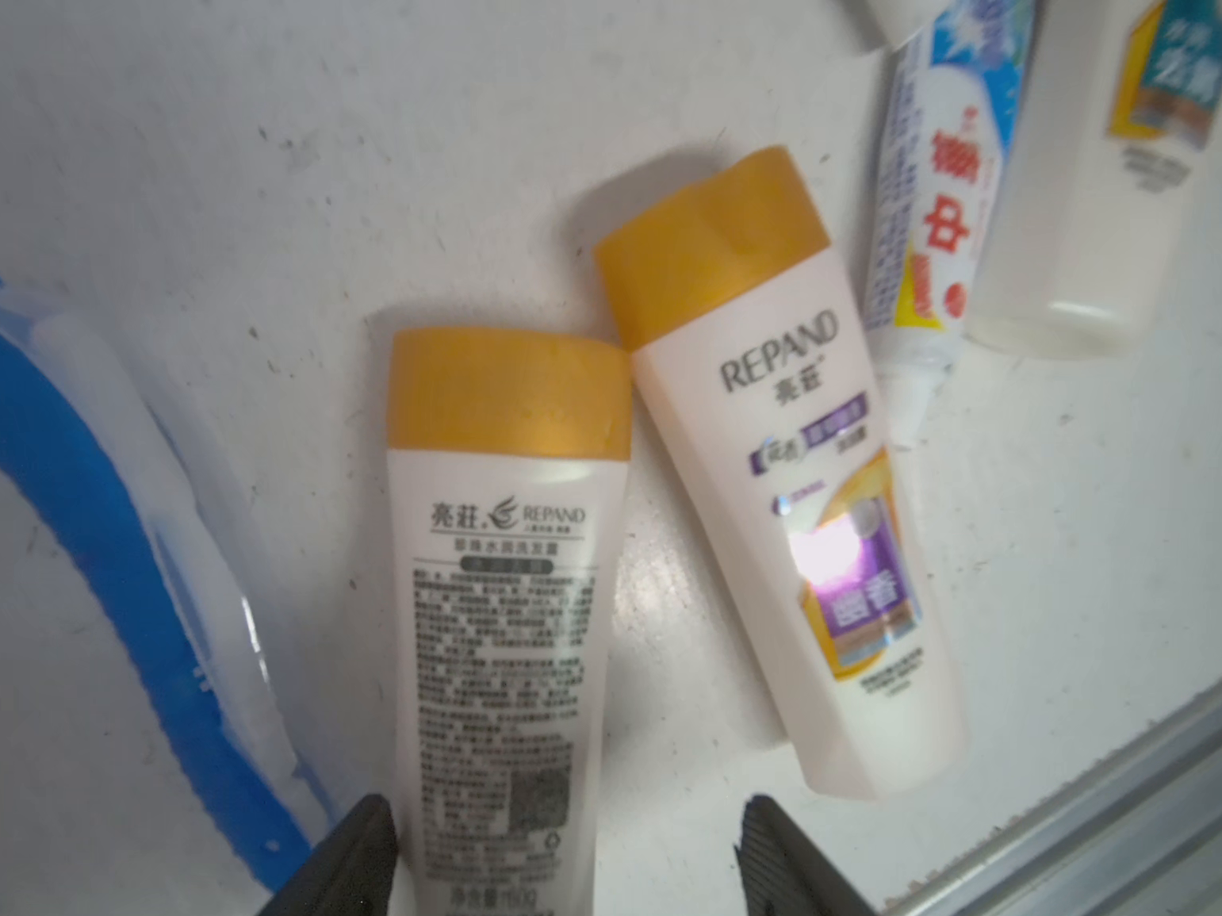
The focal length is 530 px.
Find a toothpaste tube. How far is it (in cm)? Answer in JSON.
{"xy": [948, 136], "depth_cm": 11.1}
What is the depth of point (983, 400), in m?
0.131
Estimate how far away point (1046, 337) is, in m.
0.120
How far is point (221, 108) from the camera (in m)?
0.089
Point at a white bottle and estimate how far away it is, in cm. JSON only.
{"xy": [725, 282], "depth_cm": 9.0}
